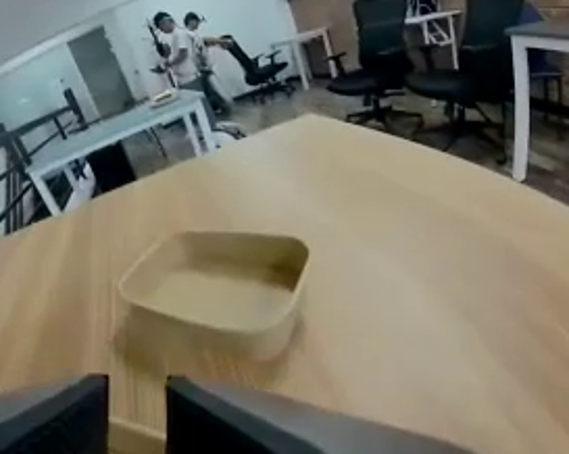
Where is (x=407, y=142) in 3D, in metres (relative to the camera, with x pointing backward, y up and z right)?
(-0.506, 0.124, 0.192)

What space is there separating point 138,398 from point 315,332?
0.146 metres

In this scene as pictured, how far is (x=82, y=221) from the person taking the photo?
50.3 centimetres

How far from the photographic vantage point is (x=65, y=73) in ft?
13.738

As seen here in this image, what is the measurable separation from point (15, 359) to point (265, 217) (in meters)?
0.341

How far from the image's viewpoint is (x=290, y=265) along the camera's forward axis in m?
0.293

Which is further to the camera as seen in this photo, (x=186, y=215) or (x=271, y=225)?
(x=186, y=215)

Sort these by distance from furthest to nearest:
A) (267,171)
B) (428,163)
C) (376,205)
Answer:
(267,171), (428,163), (376,205)

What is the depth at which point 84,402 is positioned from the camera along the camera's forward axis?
0.072 meters

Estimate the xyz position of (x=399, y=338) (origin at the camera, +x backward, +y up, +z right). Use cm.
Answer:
(-23.6, -7.7, 8.5)

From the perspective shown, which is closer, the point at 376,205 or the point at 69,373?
the point at 69,373

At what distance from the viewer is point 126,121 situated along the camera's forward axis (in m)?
1.690

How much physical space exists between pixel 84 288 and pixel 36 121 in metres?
2.577

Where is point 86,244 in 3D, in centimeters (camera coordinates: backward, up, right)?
(-42.7, -3.0, -30.6)

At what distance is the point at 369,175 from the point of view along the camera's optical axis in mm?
443

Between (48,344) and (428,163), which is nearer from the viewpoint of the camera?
(48,344)

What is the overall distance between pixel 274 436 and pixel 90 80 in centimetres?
607.7

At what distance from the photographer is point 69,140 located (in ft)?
5.911

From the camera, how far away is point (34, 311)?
11.70 inches

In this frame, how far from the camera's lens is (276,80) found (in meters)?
4.739

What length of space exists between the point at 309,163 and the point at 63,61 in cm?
579.9

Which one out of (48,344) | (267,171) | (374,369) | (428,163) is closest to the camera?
(374,369)

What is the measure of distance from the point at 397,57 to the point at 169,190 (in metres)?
2.105
